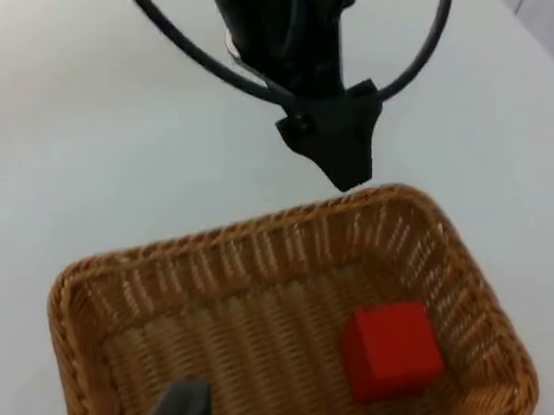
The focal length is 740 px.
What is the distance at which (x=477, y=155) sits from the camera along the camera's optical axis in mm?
691

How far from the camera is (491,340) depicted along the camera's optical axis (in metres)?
0.52

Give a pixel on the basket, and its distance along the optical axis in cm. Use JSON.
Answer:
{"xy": [74, 316], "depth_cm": 47.5}

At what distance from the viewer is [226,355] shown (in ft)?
1.71

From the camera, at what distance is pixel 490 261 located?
0.62 m

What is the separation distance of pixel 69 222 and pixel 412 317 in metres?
0.28

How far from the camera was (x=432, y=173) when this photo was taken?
66.9 centimetres

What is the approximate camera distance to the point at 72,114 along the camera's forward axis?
0.64 m

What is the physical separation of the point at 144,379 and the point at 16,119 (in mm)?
270

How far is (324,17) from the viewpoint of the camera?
37.3 centimetres

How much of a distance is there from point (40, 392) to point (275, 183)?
25.8cm

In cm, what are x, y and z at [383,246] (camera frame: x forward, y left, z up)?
(58.4, -8.4, -3.1)

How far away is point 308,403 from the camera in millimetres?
511

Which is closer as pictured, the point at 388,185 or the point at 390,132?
the point at 388,185

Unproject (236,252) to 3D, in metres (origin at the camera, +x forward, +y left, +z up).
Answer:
(0.529, 0.029, -0.032)

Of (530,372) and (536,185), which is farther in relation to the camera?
(536,185)

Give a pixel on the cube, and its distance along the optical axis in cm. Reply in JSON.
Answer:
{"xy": [392, 350], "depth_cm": 48.5}

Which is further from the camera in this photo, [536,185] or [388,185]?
[536,185]

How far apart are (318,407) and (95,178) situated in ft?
0.86
